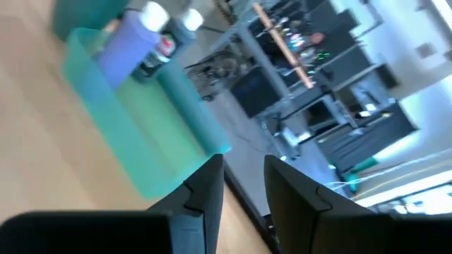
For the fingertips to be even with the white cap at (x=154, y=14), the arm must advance 20.3 cm.
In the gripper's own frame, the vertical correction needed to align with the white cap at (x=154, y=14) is 8.4 cm up.
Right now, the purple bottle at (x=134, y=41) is 24.0 cm from the gripper tips.
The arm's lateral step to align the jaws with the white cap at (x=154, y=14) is 9.5 cm to the left.
